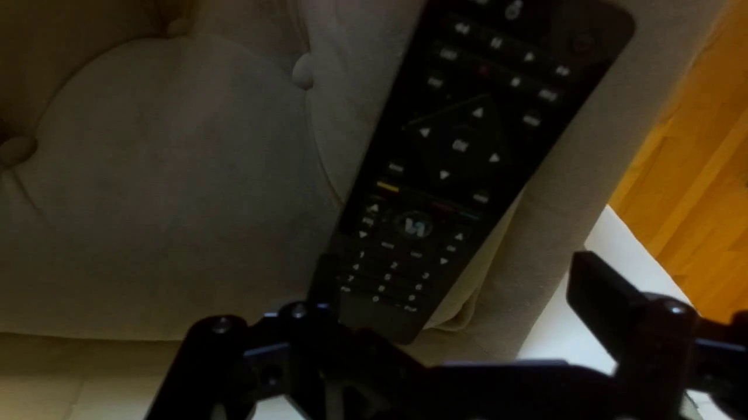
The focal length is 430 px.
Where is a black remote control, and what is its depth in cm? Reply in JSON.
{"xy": [507, 62], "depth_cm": 12.3}
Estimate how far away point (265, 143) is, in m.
0.220
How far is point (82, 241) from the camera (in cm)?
20.6
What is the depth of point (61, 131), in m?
0.239
